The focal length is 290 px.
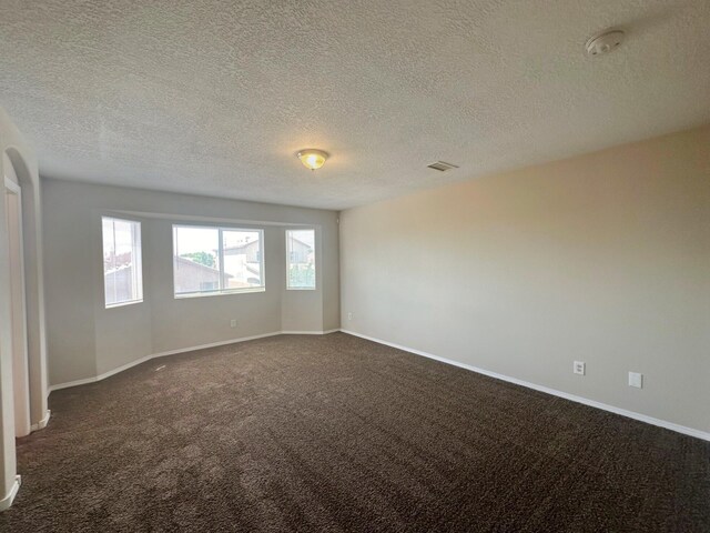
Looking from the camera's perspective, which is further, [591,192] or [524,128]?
[591,192]

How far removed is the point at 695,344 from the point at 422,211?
3.03 meters

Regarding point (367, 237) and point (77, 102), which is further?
point (367, 237)

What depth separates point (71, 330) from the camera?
137 inches

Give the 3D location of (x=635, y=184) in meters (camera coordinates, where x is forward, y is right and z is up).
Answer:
(2.59, 2.47, 0.72)

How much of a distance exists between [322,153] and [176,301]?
11.5 feet

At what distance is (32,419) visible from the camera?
254 cm

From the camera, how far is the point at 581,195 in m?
2.88

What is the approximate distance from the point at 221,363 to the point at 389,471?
2.96m

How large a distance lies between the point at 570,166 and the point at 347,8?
281cm

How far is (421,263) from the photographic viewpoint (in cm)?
443

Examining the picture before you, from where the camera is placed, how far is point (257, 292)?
5410mm

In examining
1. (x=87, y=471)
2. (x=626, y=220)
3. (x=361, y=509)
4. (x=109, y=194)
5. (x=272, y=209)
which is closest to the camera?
(x=361, y=509)

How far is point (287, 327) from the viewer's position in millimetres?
5719

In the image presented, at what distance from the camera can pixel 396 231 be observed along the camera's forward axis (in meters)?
4.78

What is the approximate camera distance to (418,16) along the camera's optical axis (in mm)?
1229

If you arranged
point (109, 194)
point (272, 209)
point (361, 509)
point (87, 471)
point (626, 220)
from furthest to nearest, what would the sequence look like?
point (272, 209)
point (109, 194)
point (626, 220)
point (87, 471)
point (361, 509)

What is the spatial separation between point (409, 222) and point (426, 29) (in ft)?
10.9

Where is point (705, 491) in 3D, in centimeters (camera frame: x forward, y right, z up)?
(180, 214, -138)

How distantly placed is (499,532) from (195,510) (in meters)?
1.68

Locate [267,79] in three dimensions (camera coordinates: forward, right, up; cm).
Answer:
(163, -49, 104)

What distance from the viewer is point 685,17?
4.12ft
